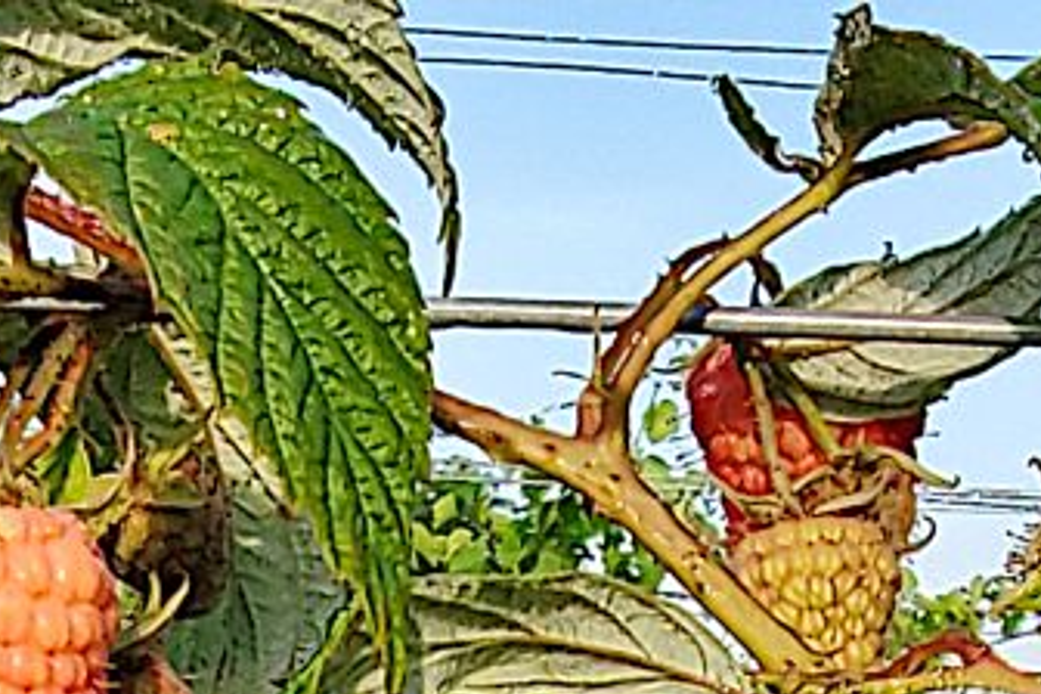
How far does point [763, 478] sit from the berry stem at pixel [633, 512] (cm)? It comes to 3.5 cm.
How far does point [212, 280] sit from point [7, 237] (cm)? It comes to 4.2 cm.
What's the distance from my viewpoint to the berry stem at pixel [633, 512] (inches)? Close to 13.6 in.
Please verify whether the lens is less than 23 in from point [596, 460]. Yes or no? Yes
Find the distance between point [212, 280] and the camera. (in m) Estimated at 0.282 m.
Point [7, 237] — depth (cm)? About 31.9 cm from the camera.
